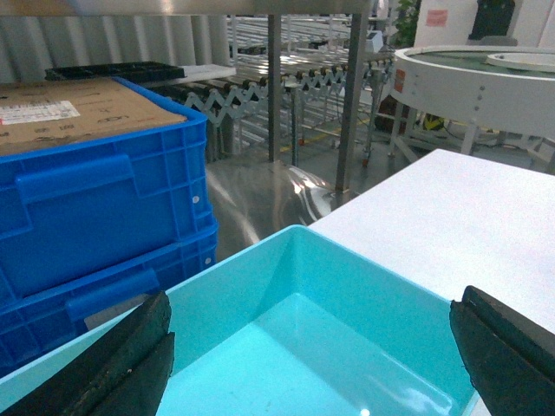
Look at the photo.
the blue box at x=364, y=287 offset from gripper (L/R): 7.6 centimetres to the right.
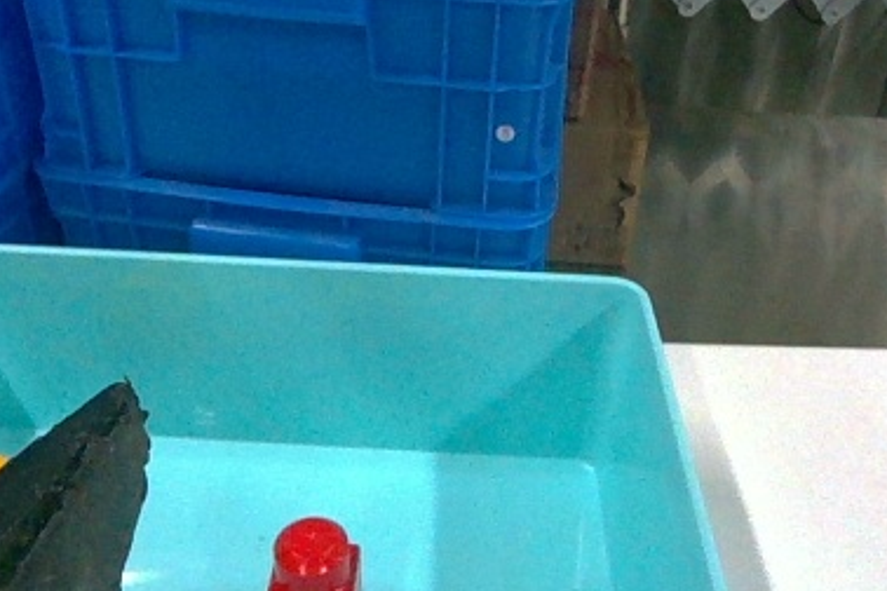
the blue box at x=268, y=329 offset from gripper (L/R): 9.0 centimetres to the left.
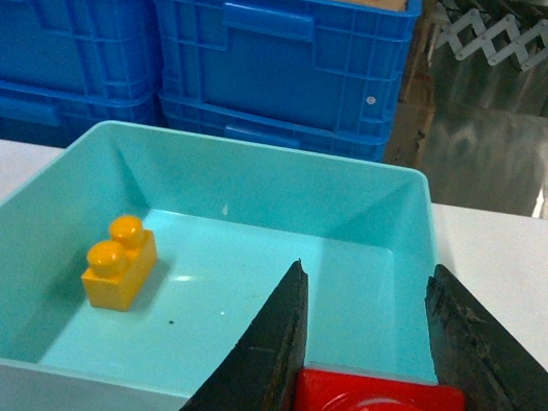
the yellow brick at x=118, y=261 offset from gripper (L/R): 17.1 centimetres to the left.
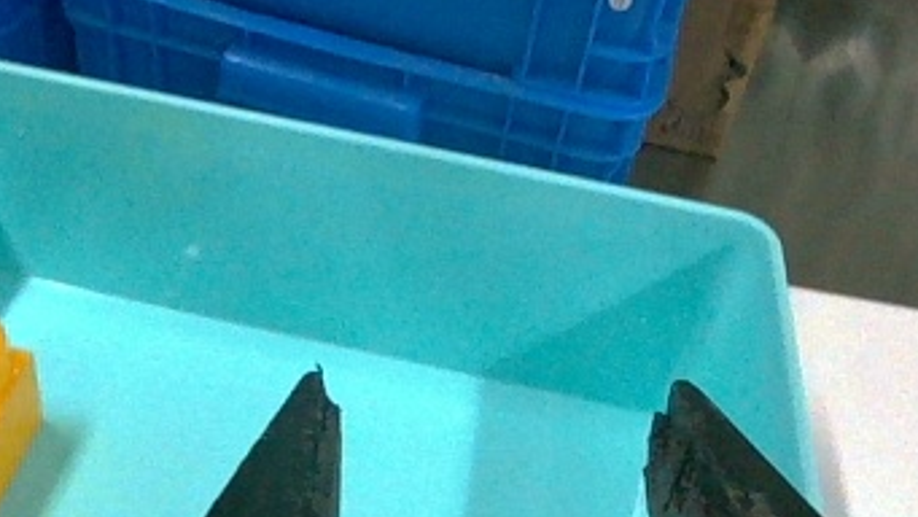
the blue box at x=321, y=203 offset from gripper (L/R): 3.8 centimetres to the left.
